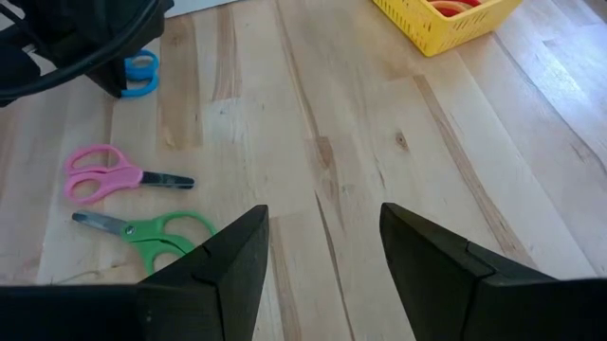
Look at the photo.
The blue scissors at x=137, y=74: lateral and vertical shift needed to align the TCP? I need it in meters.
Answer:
left: 0.180 m; up: 0.035 m
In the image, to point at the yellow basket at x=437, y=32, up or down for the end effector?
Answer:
up
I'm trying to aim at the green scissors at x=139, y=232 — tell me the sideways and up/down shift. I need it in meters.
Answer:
left: 0.137 m; down: 0.075 m
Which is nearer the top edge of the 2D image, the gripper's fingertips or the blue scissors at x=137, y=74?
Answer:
the blue scissors at x=137, y=74
